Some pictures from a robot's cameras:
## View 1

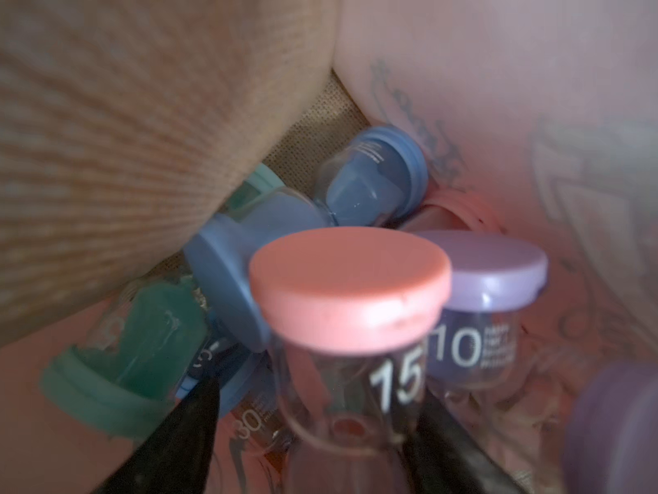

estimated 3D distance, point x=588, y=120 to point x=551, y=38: 20 mm.
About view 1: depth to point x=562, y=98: 70 mm.
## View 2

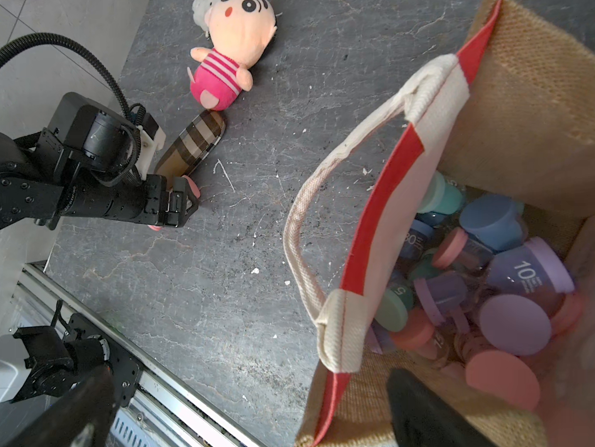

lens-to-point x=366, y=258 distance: 175 mm.
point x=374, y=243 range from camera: 183 mm.
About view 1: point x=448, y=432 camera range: 74 mm.
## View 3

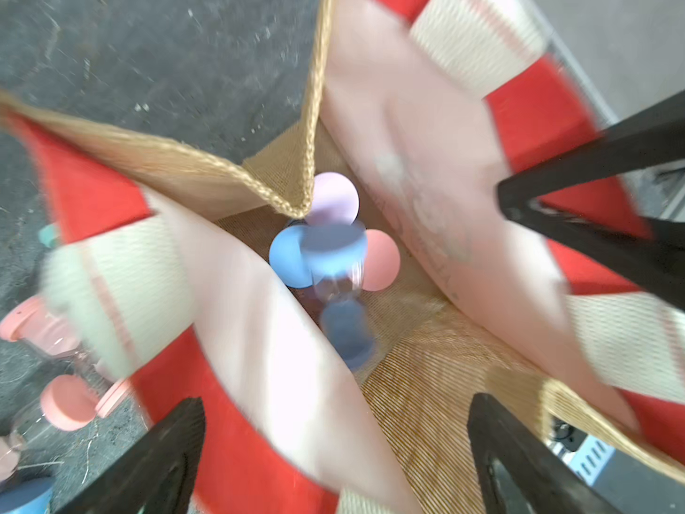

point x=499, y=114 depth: 119 mm.
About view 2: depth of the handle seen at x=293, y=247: 232 mm.
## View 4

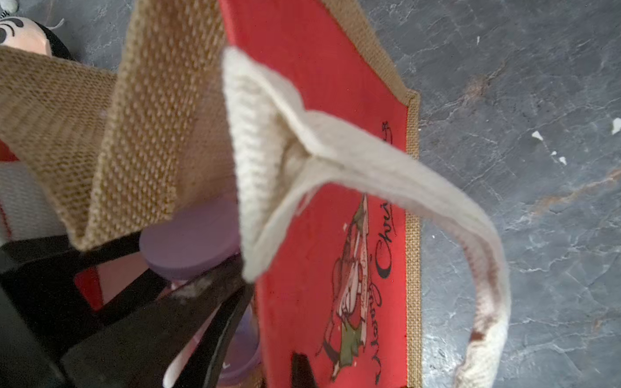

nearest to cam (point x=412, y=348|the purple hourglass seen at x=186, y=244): The purple hourglass seen at x=186, y=244.
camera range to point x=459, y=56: 259 mm.
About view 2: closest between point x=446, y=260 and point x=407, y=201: Point x=407, y=201.
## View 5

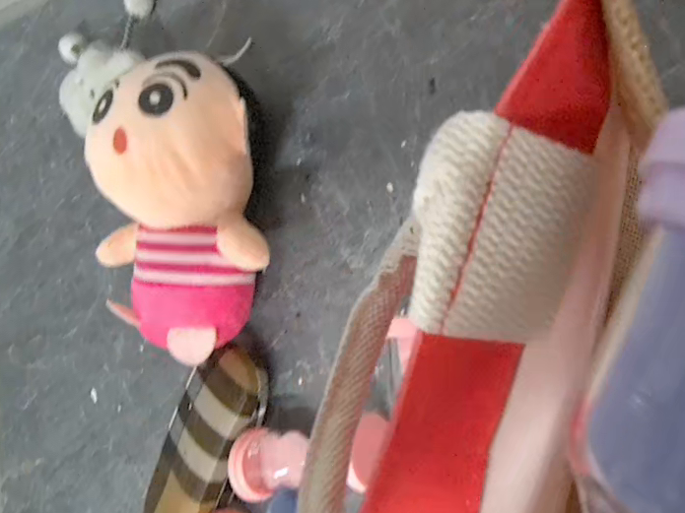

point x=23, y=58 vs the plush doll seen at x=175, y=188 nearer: The plush doll seen at x=175, y=188.
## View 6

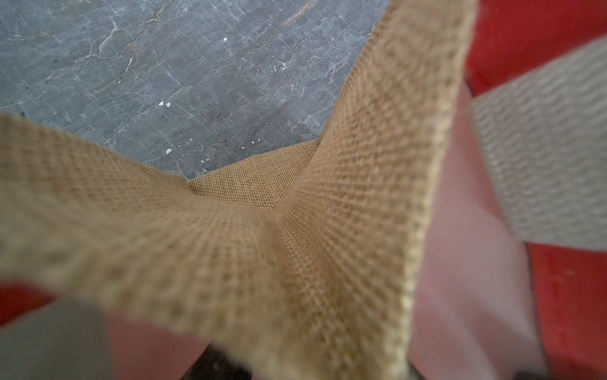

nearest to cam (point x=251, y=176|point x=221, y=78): Point x=251, y=176.
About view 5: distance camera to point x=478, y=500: 147 mm.
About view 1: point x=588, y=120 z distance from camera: 69 mm.
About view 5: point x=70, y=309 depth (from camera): 642 mm.
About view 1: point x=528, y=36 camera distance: 66 mm.
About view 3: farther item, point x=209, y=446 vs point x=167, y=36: Point x=167, y=36.
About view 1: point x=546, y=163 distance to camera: 82 mm.
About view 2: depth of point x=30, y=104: 496 mm.
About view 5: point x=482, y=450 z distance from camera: 143 mm.
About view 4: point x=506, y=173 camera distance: 249 mm.
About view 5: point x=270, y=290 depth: 492 mm.
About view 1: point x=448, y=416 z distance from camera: 81 mm.
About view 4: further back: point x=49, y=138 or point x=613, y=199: Point x=613, y=199.
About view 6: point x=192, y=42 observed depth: 262 mm.
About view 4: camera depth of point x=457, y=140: 260 mm.
